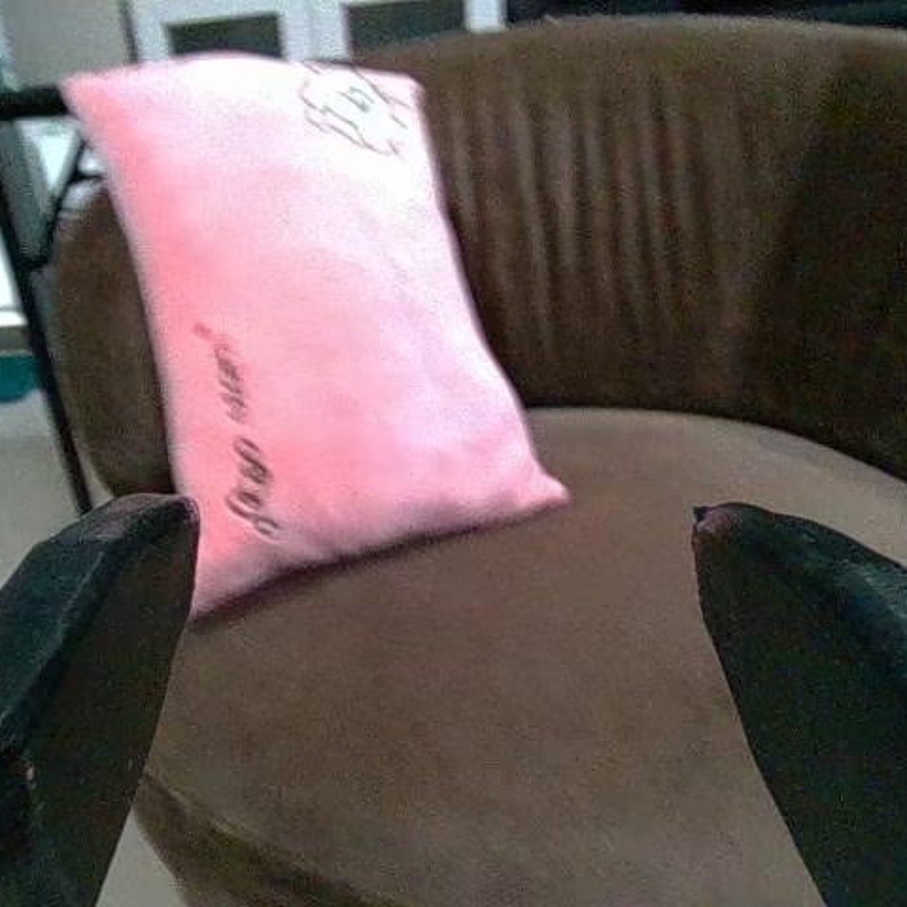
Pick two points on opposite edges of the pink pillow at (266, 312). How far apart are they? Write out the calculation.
Physical size ≈ 22.1 cm
Edge pixels: (154, 341), (458, 264)
Apparent size = √((458 - 154)² + (341 - 264)²) = 314 px
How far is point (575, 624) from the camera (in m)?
0.43
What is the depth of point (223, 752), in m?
0.41
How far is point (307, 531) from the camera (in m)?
0.47
